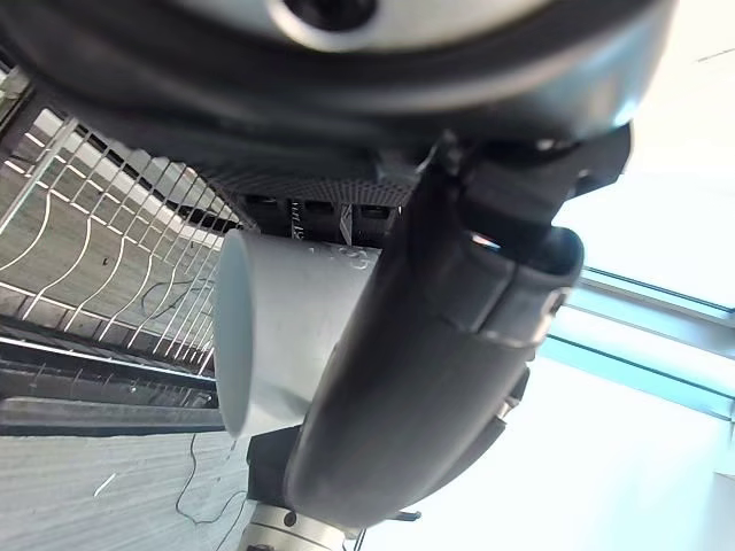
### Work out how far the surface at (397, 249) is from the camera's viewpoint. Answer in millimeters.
Maybe 63 millimeters.

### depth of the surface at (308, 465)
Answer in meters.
Roughly 0.089 meters.

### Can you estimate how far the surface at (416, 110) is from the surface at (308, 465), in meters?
Somewhere around 0.085 meters.

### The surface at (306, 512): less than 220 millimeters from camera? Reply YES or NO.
YES

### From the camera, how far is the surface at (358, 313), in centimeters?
Looks like 7.1 centimeters.

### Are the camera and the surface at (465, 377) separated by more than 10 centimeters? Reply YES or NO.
NO

